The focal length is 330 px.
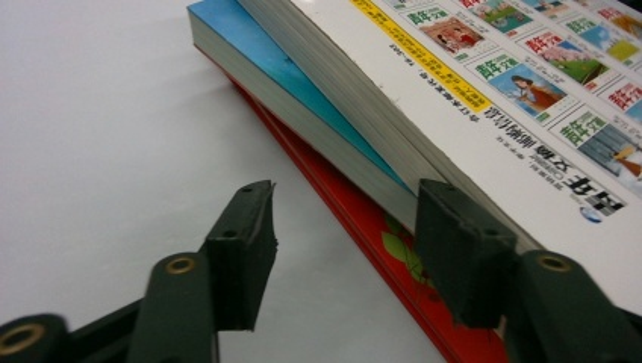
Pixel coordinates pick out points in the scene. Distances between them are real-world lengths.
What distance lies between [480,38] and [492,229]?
0.10 m

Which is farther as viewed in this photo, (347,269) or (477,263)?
(347,269)

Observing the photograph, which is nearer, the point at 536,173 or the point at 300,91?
the point at 536,173

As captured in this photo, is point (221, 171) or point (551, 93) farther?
point (221, 171)

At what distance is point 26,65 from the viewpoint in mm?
181

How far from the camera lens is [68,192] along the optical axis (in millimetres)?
146

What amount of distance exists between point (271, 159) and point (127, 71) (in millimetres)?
103

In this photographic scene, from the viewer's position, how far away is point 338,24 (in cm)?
11.3

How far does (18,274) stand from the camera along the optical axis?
0.413ft

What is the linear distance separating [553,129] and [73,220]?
0.18m

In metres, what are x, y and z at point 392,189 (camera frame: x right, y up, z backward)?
(0.024, -0.003, -0.110)

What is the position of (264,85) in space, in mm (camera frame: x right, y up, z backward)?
(-25, 42, -142)

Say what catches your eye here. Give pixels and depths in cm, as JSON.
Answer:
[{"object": "red book", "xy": [392, 256], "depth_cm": 13.4}, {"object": "blue book", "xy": [303, 83], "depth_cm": 13.6}]

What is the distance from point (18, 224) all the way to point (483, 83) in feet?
0.62

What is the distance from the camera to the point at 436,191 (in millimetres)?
85

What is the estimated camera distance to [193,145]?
167mm

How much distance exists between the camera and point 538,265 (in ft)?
0.20

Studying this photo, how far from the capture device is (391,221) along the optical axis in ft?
0.46
